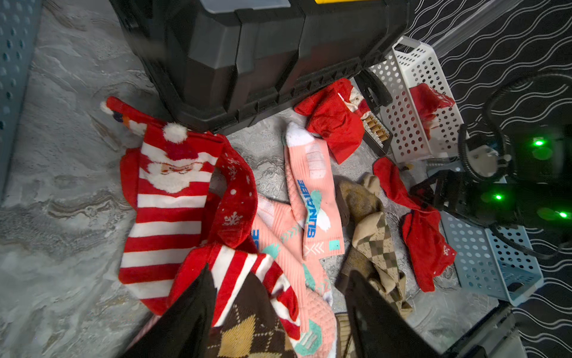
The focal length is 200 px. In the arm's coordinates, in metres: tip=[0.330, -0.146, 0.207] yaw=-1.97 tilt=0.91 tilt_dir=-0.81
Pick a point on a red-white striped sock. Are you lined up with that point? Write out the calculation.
Red-white striped sock: at (228, 272)
Going straight down, the gripper lands at: (227, 264)
Gap right in the image: about 0.002 m
Gap up in the image: about -0.007 m
Image right, in the arm's axes = (cos(yaw), sin(yaw)) = (cos(-1.97), sin(-1.97)) = (-0.389, -0.921)
Image up, in the arm's axes = (-sin(yaw), cos(yaw)) = (0.921, -0.389)
Move = gap right * image right + gap up * image up = 0.002 * (-0.389, -0.921) + (-0.007) * (0.921, -0.389) = (-0.007, 0.001) m
Goal = tip + move = (0.330, -0.146) + (-0.007, 0.001) = (0.323, -0.145) m
Length of the move = sqrt((-0.007)^2 + 0.001^2) = 0.007 m
Lined up (within 0.02 m)? 0.007 < 0.02, so yes
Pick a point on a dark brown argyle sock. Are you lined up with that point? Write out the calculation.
Dark brown argyle sock: at (250, 310)
Going straight down, the gripper lands at: (227, 264)
Gap right in the image: about 0.032 m
Gap up in the image: about -0.044 m
Image right, in the arm's axes = (cos(yaw), sin(yaw)) = (cos(-1.97), sin(-1.97)) = (-0.389, -0.921)
Image up, in the arm's axes = (-sin(yaw), cos(yaw)) = (0.921, -0.389)
Move = gap right * image right + gap up * image up = 0.032 * (-0.389, -0.921) + (-0.044) * (0.921, -0.389) = (-0.053, -0.012) m
Goal = tip + move = (0.330, -0.146) + (-0.053, -0.012) = (0.277, -0.158) m
Length of the move = sqrt((-0.053)^2 + (-0.012)^2) = 0.054 m
Lined up (within 0.02 m)? 0.054 >= 0.02, so no
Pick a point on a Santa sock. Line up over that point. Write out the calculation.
Santa sock: at (173, 192)
Going straight down, the gripper lands at: (227, 264)
Gap right in the image: about -0.058 m
Gap up in the image: about 0.071 m
Image right, in the arm's axes = (cos(yaw), sin(yaw)) = (cos(-1.97), sin(-1.97)) = (-0.389, -0.921)
Image up, in the arm's axes = (-sin(yaw), cos(yaw)) = (0.921, -0.389)
Move = gap right * image right + gap up * image up = -0.058 * (-0.389, -0.921) + 0.071 * (0.921, -0.389) = (0.088, 0.026) m
Goal = tip + move = (0.330, -0.146) + (0.088, 0.026) = (0.418, -0.120) m
Length of the move = sqrt(0.088^2 + 0.026^2) = 0.092 m
Lined up before moving (within 0.02 m)? 0.092 >= 0.02, so no
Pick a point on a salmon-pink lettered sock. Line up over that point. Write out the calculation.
Salmon-pink lettered sock: at (312, 198)
Going straight down, the gripper lands at: (227, 264)
Gap right in the image: about 0.133 m
Gap up in the image: about 0.081 m
Image right, in the arm's axes = (cos(yaw), sin(yaw)) = (cos(-1.97), sin(-1.97)) = (-0.389, -0.921)
Image up, in the arm's axes = (-sin(yaw), cos(yaw)) = (0.921, -0.389)
Move = gap right * image right + gap up * image up = 0.133 * (-0.389, -0.921) + 0.081 * (0.921, -0.389) = (0.023, -0.154) m
Goal = tip + move = (0.330, -0.146) + (0.023, -0.154) = (0.353, -0.300) m
Length of the move = sqrt(0.023^2 + (-0.154)^2) = 0.156 m
Lined up before moving (within 0.02 m)? 0.156 >= 0.02, so no
